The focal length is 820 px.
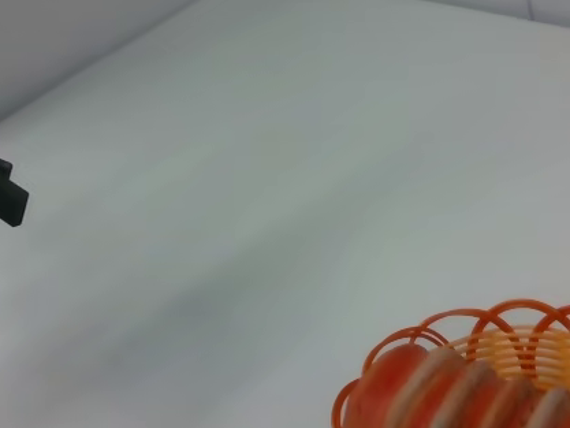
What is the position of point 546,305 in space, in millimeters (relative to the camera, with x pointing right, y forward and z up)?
(115, 374, -40)

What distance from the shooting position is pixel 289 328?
0.46m

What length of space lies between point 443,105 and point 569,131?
0.320 ft

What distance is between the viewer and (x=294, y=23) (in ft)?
2.59

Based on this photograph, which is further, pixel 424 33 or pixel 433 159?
pixel 424 33

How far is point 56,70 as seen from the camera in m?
0.90

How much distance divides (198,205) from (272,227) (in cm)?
7.9

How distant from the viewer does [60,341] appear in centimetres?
53.1

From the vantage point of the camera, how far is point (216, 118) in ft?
2.29

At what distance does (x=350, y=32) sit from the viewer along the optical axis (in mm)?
730

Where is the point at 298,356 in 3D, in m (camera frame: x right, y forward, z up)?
(0.007, 0.444, -0.076)

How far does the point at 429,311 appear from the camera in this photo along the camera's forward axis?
0.43m

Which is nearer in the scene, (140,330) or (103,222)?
(140,330)

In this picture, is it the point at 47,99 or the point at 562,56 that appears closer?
the point at 562,56

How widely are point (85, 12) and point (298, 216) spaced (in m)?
0.47

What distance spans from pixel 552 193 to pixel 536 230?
3.1 cm

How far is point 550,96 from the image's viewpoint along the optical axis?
1.789 ft
